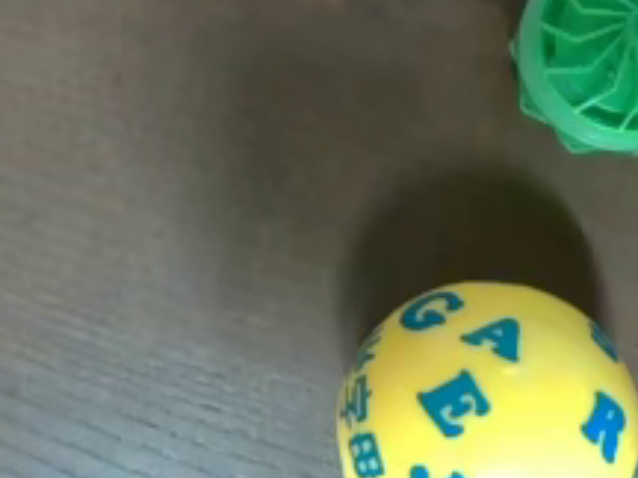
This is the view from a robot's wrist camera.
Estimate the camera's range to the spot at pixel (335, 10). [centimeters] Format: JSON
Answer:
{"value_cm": 25.6}
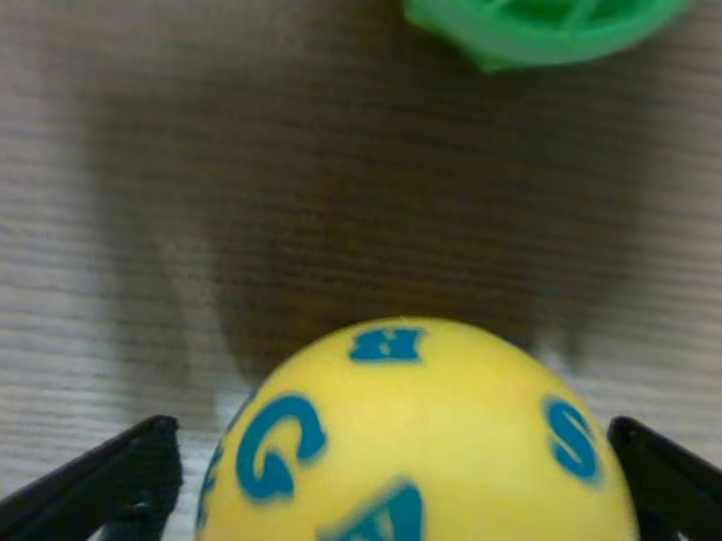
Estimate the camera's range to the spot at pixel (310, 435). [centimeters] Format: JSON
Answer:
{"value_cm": 5.9}
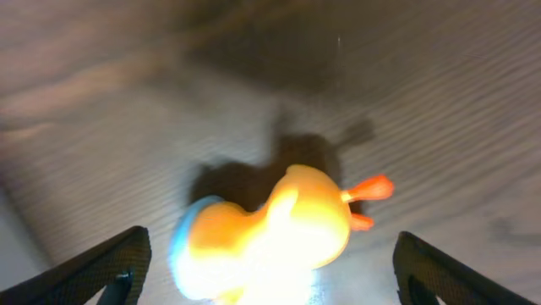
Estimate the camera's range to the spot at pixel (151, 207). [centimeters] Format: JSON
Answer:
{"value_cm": 17.9}
